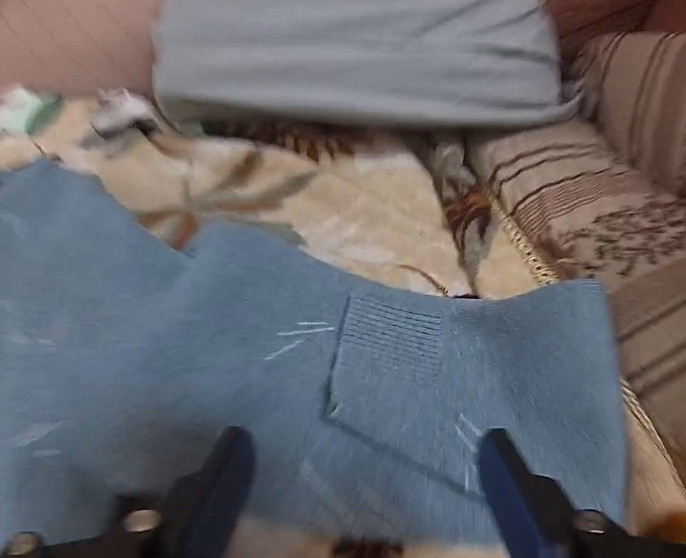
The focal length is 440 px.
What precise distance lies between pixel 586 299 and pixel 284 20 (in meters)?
0.25

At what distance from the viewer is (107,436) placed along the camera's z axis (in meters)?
0.15

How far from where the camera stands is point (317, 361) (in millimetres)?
194

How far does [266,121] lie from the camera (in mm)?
299

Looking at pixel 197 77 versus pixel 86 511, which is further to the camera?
pixel 197 77

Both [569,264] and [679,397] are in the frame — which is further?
[569,264]

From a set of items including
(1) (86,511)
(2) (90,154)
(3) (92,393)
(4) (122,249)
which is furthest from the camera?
(2) (90,154)

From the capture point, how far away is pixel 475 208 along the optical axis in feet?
0.93

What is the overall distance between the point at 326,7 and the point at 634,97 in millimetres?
272

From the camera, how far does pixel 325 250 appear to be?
0.25 meters

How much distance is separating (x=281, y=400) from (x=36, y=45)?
45.4 cm

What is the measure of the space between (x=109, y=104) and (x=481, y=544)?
386 millimetres

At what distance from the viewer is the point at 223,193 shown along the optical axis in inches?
10.71

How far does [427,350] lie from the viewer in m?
0.20

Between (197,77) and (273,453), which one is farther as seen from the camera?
(197,77)

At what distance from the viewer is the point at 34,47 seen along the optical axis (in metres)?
0.33

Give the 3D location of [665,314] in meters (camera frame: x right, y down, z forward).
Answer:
(0.183, 0.017, 0.201)

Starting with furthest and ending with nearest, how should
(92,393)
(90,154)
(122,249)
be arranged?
1. (90,154)
2. (122,249)
3. (92,393)

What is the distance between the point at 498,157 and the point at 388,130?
0.294 feet

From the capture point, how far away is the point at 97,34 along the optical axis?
34.3 cm

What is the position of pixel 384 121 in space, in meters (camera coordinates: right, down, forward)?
(0.028, -0.111, 0.296)

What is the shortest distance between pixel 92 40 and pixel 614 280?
0.49m

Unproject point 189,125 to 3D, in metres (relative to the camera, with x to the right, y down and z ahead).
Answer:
(-0.114, -0.115, 0.299)
